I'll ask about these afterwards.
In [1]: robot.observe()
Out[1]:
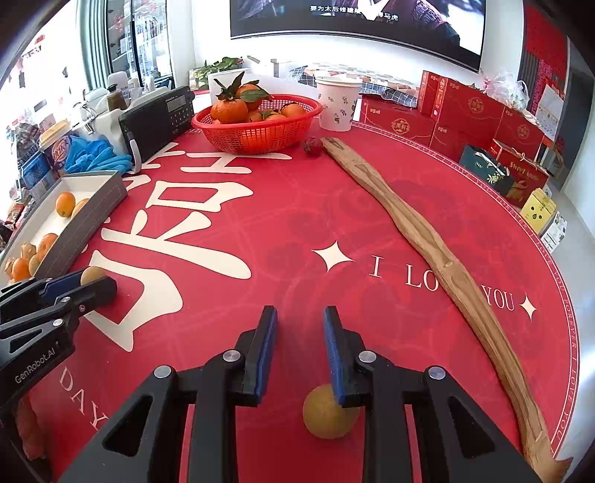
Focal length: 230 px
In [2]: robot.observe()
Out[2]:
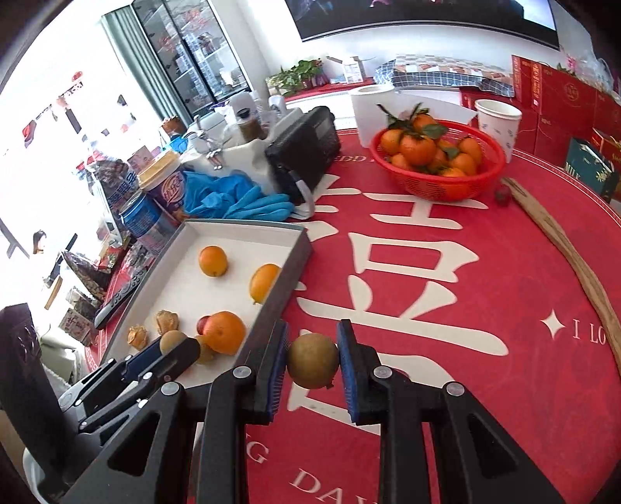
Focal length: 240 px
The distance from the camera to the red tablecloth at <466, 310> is 162 mm.
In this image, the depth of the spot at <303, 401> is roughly 162 mm.
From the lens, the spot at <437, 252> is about 204 mm away.
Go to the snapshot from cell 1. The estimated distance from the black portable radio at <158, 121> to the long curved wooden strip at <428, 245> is 393 mm.
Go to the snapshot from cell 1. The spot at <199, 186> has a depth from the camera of 218 mm.
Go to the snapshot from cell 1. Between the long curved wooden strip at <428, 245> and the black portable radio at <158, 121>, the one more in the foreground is the long curved wooden strip.
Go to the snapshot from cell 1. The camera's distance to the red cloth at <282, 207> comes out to 193 mm.
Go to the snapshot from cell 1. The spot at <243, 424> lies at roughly 90 mm from the camera.
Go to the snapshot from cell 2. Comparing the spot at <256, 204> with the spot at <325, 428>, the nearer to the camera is the spot at <325, 428>.
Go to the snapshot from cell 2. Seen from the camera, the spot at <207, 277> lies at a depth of 275 mm.
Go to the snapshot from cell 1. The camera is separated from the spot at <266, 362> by 80 mm.
